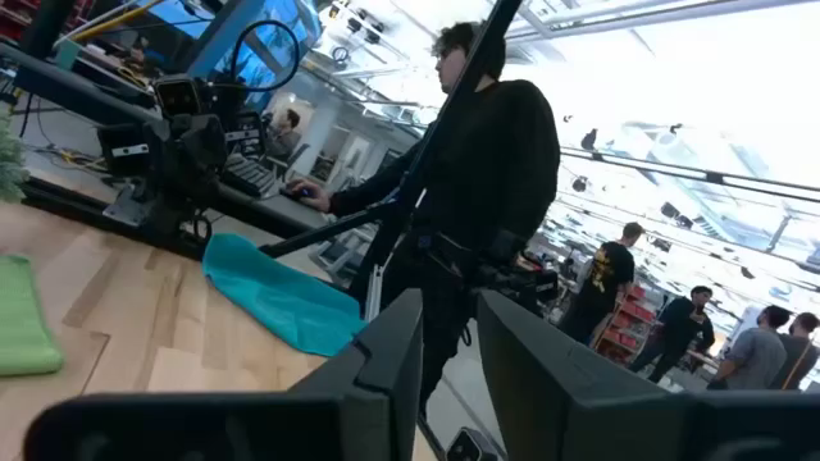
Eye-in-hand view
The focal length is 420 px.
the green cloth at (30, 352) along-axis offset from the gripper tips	13.6 cm
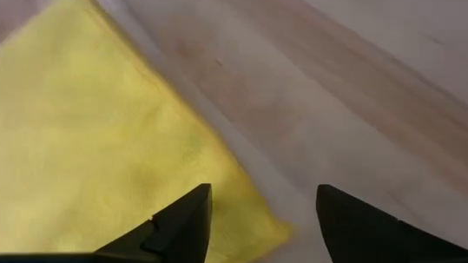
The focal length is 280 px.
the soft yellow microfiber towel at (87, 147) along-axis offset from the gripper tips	4.1 cm
